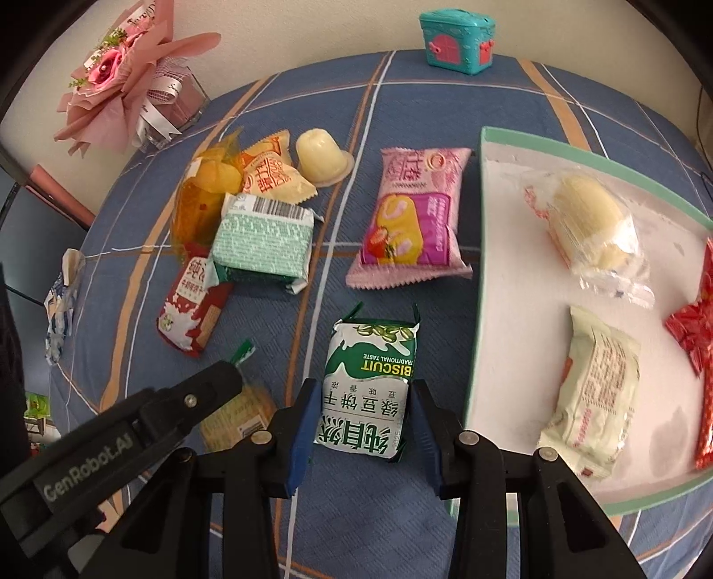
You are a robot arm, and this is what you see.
greater camera distance (point (297,312), point (452,318))	point (297,312)
depth of point (301,146) (mm)	173
farthest of point (166,209) and point (199,453)	point (166,209)
dist point (297,312) to point (166,209) (mm)	247
d(point (199,453), point (447,231)) (mm)	210
